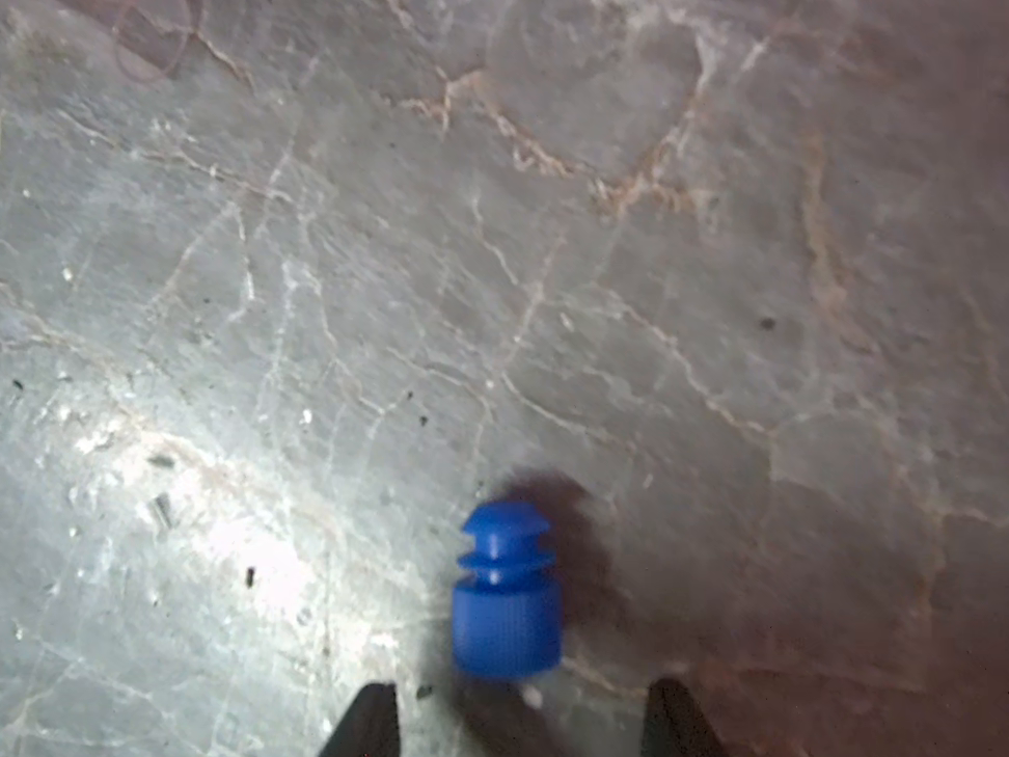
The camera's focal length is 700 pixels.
camera-to-blue stopper seen at (x=506, y=613) distance:
4 inches
